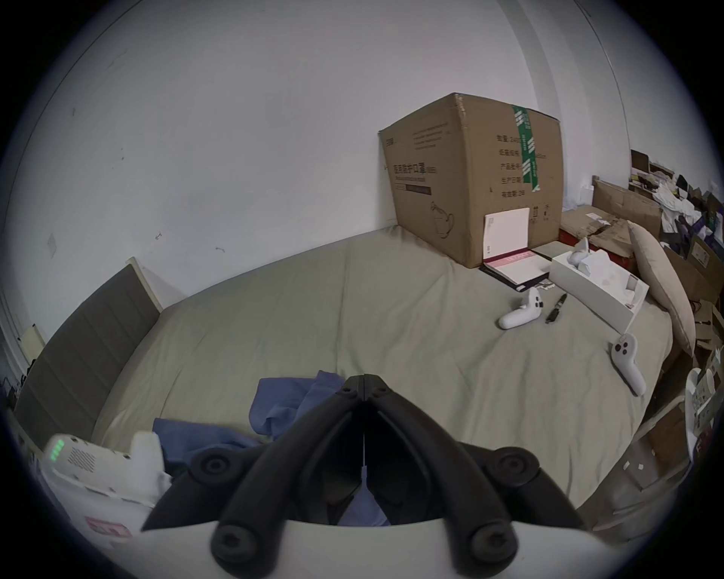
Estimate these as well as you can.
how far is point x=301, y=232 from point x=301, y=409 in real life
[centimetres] Approx. 86.3 centimetres.
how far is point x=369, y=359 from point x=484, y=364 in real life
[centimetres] Approx. 20.8 centimetres.
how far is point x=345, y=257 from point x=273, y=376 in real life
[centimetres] Approx. 54.0 centimetres.
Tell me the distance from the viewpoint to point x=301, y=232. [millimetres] Approx. 995 millimetres.
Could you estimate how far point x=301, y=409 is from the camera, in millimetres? Approx. 302 millimetres.
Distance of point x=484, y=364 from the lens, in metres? Approx. 0.312 metres.
